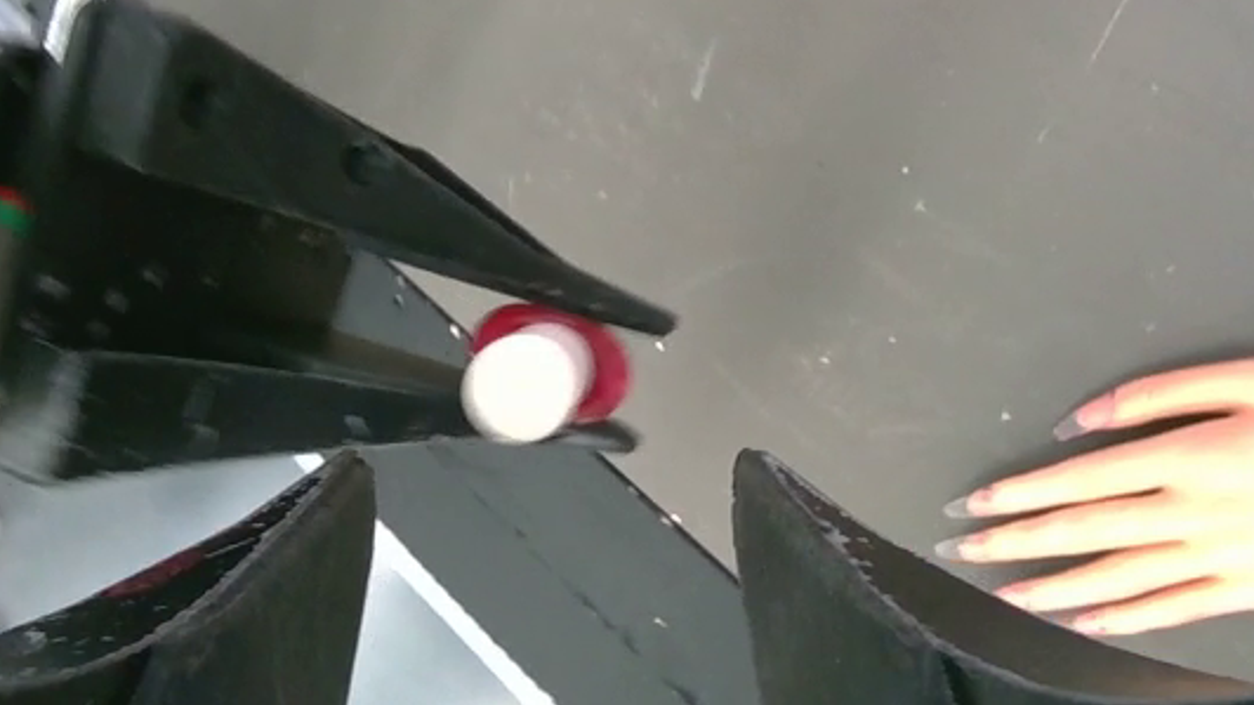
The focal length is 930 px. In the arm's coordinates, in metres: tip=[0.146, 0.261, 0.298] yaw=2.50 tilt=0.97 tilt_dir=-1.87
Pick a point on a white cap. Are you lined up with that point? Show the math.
White cap: at (526, 380)
Where the gripper would land if it went straight down: (842, 396)
Error right in the picture ≈ -0.012 m
Error up in the picture ≈ 0.014 m
Picture right, in the arm's axes = (cos(yaw), sin(yaw)) = (cos(2.50), sin(2.50)) = (-0.801, 0.598)
Picture up, in the arm's axes = (-sin(yaw), cos(yaw)) = (-0.598, -0.801)
Move = error right * picture right + error up * picture up = -0.012 * (-0.801, 0.598) + 0.014 * (-0.598, -0.801) = (0.001, -0.018) m
Goal = tip + move = (0.146, 0.261) + (0.001, -0.018) = (0.147, 0.243) m
Length of the move = sqrt(0.001^2 + (-0.018)^2) = 0.018 m
Lined up (within 0.02 m)? 0.018 < 0.02, so yes
